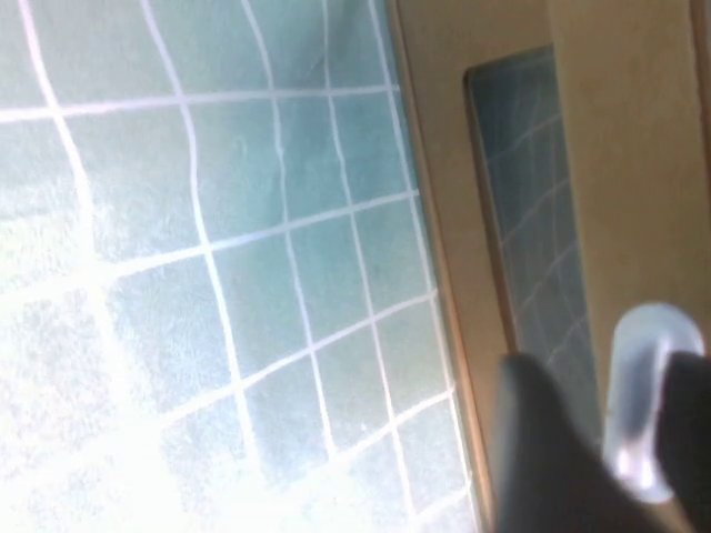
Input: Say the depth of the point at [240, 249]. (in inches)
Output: 9.4
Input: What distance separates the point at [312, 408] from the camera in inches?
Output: 10.3
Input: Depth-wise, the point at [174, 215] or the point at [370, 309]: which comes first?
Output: point at [174, 215]
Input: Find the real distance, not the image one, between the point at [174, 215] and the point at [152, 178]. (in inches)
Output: 0.5
